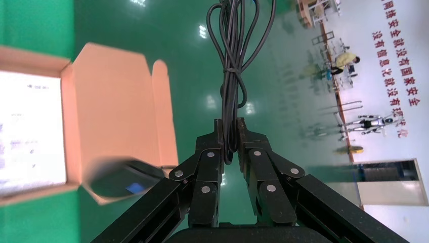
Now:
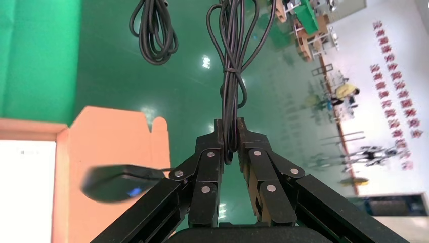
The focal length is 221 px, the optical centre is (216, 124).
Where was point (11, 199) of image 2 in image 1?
[24, 128]
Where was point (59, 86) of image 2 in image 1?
[58, 23]
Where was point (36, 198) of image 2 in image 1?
[47, 130]
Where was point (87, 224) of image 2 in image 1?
[97, 155]
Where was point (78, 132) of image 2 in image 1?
[81, 69]
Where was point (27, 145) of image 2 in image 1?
[32, 79]
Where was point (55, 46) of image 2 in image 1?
out of view
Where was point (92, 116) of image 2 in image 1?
[93, 55]
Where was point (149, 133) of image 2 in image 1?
[150, 76]
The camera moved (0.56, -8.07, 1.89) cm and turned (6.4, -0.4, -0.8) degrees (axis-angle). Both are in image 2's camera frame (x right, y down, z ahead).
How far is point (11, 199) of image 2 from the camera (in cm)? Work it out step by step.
Match in image 1: (24, 128)
Lens distortion: small
Without the rotation = (24, 128) rotated by (-6.4, 0.4, 0.8) degrees = (25, 150)
Parallax in y = 150 − 199 = -49 px
Pixels from centre = 150 − 124 = 26 px
Depth = (focal length × move down − pixels from centre × move ahead) / parallax = (221 × (-8.07) − 26 × 1.89) / (-49) = (-1783.47 − 49.14) / (-49) = -1832.61 / (-49) = 37.4 cm
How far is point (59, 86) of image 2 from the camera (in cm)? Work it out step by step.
Match in image 1: (58, 23)
Lens distortion: small
Without the rotation = (58, 23) rotated by (-6.4, 0.4, 0.8) degrees = (68, 50)
Parallax in y = 50 − 86 = -36 px
Pixels from centre = 50 − 124 = -74 px
Depth = (focal length × move down − pixels from centre × move ahead) / parallax = (221 × (-8.07) − (-74) × 1.89) / (-36) = (-1783.47 − (-139.86)) / (-36) = -1643.61 / (-36) = 45.7 cm
